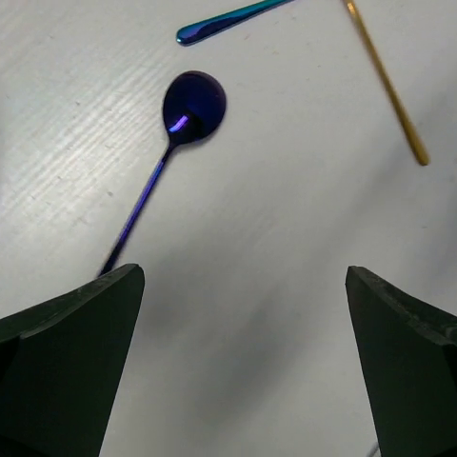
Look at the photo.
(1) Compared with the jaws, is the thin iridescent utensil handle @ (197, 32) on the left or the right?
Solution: left
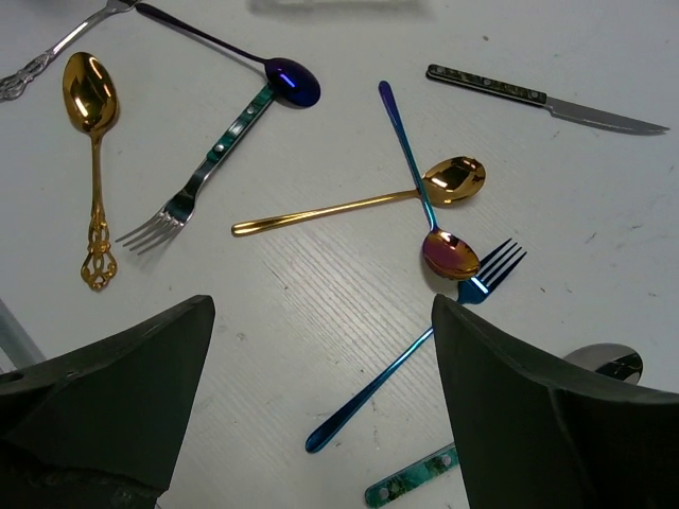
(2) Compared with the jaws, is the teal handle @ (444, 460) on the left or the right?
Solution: right
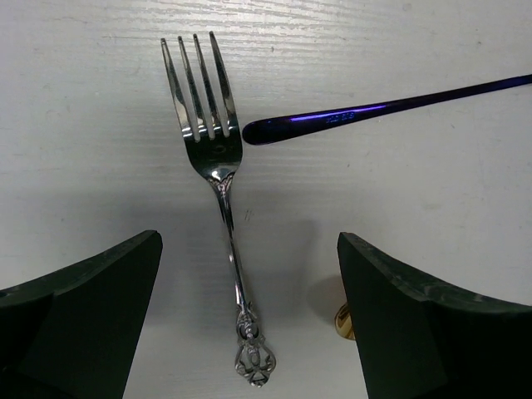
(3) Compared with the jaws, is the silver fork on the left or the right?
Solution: left
